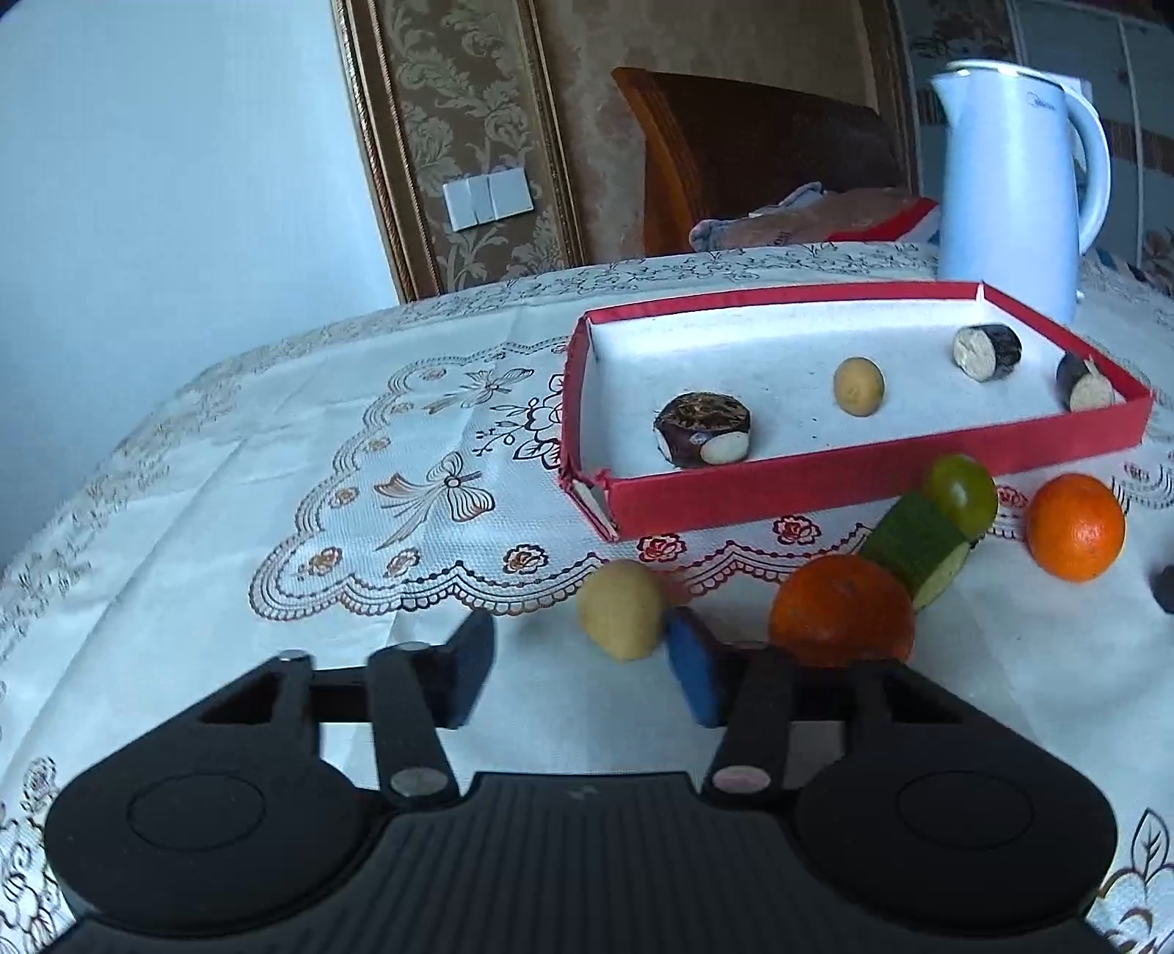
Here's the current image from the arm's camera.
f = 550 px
> Does the small yellow fruit at [858, 385] appear somewhere other than right of the photo's centre? Answer in JSON.
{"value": "no"}
> Suppose the small yellow fruit at [858, 385] gets carried past the pale yellow fruit at [621, 604] to its far side. Would it go right or left across the image? Answer in JSON.
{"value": "left"}
> Suppose a half-photo thumbnail must exclude the part of the shallow red-rimmed tray at [772, 349]. Which half, left or right, should it show? Answer in JSON.
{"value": "left"}
> If this photo were converted to a disparity image with closer points shown lighter, which would be darker, the small yellow fruit at [858, 385] or the orange at [837, 610]? Answer in JSON.
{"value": "the small yellow fruit"}
> If the rule is 'grab the small yellow fruit at [858, 385] unless it is closer to the camera than the orange at [837, 610]', should the small yellow fruit at [858, 385] be grabbed? Answer in JSON.
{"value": "yes"}
